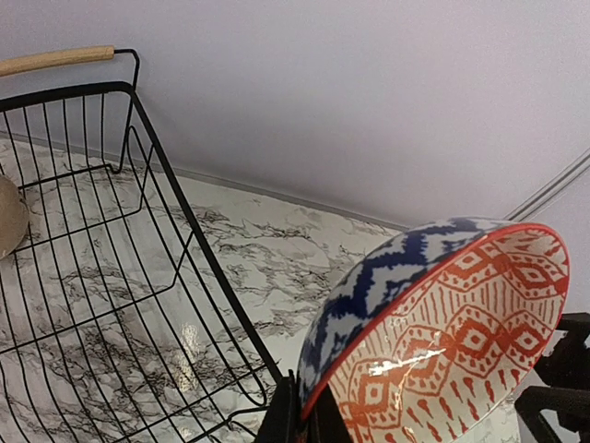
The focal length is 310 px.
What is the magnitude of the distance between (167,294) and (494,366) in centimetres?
36.2

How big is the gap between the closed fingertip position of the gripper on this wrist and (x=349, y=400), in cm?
3.5

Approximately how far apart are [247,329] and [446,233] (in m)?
0.20

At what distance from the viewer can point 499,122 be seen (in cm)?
45.2

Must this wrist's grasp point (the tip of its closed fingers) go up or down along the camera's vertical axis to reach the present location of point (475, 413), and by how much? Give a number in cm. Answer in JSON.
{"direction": "down", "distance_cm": 3.8}

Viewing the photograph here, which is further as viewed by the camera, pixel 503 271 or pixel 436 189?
pixel 436 189

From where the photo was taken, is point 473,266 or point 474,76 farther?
point 474,76

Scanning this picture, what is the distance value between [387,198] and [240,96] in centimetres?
35.7

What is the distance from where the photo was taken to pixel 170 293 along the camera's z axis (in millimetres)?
370

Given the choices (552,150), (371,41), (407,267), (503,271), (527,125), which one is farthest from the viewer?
(552,150)

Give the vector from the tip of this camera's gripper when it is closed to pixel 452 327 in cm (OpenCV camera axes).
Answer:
(6.9, -0.7, 3.5)

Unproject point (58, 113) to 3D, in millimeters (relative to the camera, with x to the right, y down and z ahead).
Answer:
(-371, -174, 355)

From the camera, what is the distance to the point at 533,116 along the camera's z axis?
43.7 cm

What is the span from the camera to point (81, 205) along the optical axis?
14.45 inches

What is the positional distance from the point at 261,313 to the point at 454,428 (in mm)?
326

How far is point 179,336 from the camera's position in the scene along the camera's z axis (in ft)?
1.13

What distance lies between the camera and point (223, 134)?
448mm

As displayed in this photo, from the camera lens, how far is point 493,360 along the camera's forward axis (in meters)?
0.12

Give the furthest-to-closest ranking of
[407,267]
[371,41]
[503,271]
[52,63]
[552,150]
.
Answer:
1. [552,150]
2. [371,41]
3. [52,63]
4. [503,271]
5. [407,267]

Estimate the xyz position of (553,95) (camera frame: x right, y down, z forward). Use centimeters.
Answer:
(45.1, -23.6, 39.3)

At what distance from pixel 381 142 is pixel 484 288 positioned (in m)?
0.41

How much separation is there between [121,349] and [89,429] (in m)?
0.10

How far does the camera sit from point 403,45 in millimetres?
344

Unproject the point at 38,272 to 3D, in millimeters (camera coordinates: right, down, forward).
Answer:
(-321, 55, 284)

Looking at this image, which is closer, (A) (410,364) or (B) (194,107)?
(A) (410,364)

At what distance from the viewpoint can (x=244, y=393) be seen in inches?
13.08

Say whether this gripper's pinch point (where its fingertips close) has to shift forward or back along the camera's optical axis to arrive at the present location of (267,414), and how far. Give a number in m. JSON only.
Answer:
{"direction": "back", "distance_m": 0.024}
